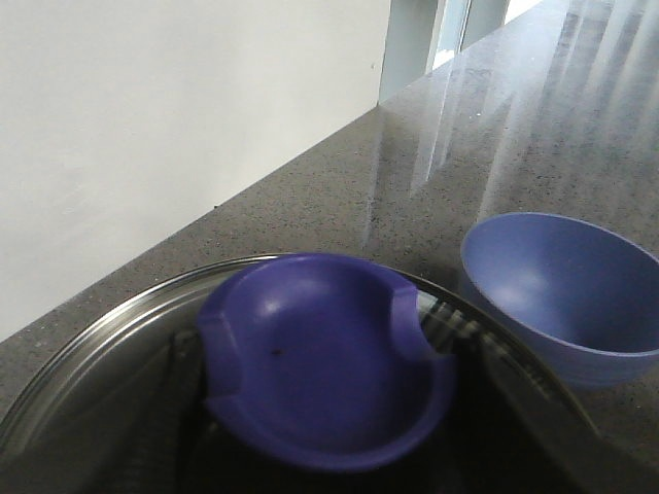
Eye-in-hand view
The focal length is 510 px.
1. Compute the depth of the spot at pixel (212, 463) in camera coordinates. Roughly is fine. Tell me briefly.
The depth of the spot at pixel (212, 463) is 14 cm.
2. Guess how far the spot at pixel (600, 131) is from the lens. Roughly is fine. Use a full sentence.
From the viewpoint of this photo, the spot at pixel (600, 131) is 72 cm away.
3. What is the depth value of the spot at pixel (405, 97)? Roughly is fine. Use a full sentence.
The spot at pixel (405, 97) is at a depth of 78 cm.
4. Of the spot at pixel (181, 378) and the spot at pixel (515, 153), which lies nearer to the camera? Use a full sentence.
The nearer to the camera, of the spot at pixel (181, 378) and the spot at pixel (515, 153), is the spot at pixel (181, 378).
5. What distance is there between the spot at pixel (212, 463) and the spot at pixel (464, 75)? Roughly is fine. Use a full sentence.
The actual distance between the spot at pixel (212, 463) and the spot at pixel (464, 75) is close to 85 cm.
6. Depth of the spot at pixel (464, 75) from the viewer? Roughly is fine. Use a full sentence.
The spot at pixel (464, 75) has a depth from the camera of 88 cm.
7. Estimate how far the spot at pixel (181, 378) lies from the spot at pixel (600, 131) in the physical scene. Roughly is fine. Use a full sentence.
distance from the spot at pixel (600, 131) to the spot at pixel (181, 378) is roughly 77 cm
